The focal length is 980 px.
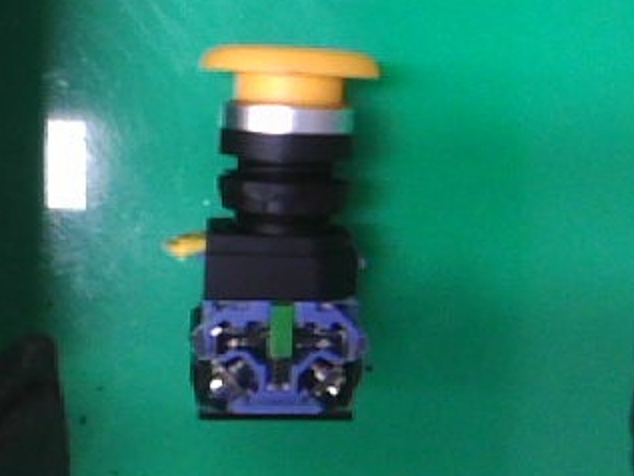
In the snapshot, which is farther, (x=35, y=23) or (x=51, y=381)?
(x=35, y=23)

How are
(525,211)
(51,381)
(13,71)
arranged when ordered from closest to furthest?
(51,381), (13,71), (525,211)

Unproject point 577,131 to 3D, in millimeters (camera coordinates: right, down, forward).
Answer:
(66, -27, 245)

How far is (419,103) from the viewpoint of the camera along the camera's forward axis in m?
0.239

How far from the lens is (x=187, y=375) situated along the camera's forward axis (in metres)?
0.235

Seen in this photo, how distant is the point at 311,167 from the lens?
0.207 m

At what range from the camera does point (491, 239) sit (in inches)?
9.55

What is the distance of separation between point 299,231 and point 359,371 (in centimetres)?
3.3

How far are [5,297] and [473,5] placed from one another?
0.130 metres

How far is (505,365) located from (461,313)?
0.055ft

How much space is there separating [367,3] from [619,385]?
0.113 metres

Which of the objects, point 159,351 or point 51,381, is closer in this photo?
point 51,381

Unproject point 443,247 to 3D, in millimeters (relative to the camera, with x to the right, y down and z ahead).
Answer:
(31, 2, 241)

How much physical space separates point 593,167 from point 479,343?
0.053m

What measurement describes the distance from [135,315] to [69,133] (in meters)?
0.045

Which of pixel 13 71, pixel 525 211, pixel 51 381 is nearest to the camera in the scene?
pixel 51 381

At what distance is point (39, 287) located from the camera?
0.228 metres

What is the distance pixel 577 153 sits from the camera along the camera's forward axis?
245 millimetres

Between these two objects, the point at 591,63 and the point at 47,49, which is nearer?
the point at 47,49

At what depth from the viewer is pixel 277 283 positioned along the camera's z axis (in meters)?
0.207

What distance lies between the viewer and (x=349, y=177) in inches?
9.38

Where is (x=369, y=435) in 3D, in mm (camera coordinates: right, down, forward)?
(12, 46, 240)

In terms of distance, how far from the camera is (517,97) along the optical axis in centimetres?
24.3
